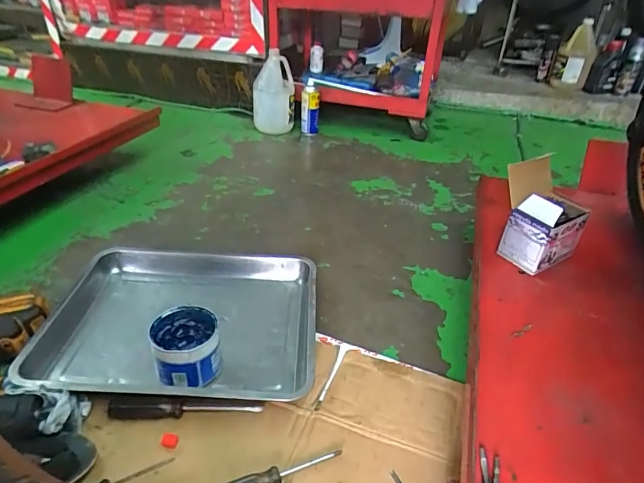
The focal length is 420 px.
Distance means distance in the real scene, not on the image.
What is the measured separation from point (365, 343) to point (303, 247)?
315 millimetres

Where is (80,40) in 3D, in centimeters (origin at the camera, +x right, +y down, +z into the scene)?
(-107.7, -89.6, 189.5)

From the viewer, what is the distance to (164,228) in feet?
3.46

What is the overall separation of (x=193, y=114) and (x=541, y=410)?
169.2cm

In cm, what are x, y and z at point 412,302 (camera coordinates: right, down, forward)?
(18.5, 12.5, 86.8)

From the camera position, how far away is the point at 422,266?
97.9 cm

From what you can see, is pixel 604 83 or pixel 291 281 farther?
pixel 604 83

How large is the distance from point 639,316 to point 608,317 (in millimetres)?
44

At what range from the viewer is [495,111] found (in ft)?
5.97

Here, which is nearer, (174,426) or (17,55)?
(174,426)

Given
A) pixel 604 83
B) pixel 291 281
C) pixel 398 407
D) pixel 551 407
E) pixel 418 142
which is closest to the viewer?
pixel 551 407

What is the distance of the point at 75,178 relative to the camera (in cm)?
126.7

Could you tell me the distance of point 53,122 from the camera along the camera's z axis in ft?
4.22

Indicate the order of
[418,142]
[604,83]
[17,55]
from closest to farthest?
[418,142]
[604,83]
[17,55]

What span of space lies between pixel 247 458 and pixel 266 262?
1.292 feet

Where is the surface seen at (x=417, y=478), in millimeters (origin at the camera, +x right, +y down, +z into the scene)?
(126, 312, 558)

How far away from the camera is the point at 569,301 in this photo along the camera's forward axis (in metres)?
0.65

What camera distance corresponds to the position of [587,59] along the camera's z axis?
173.8cm

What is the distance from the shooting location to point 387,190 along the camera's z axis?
1.24 metres

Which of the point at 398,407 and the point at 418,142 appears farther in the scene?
the point at 418,142

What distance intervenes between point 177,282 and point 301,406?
379 mm

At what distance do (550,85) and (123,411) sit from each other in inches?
82.12

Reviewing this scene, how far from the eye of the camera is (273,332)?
759 mm
